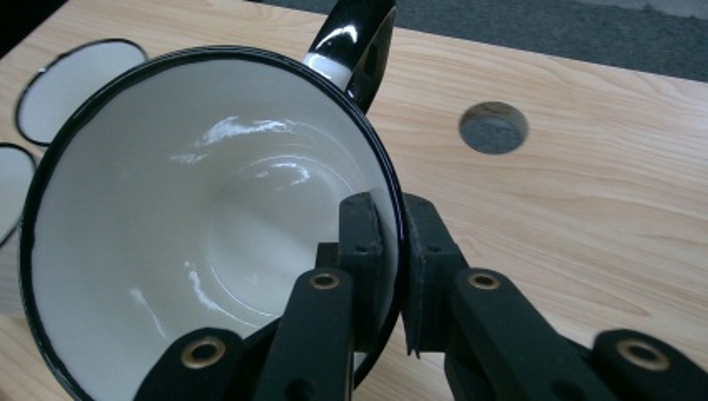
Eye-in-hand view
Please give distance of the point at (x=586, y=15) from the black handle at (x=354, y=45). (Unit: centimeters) 133.8 cm.
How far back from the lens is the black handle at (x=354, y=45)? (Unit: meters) 0.092 m.
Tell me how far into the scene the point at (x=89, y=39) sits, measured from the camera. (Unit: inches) 16.5 in.
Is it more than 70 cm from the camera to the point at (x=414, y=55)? No.
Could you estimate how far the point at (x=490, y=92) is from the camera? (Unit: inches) 11.3 in.
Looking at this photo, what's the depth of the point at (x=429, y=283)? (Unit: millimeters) 74 mm.
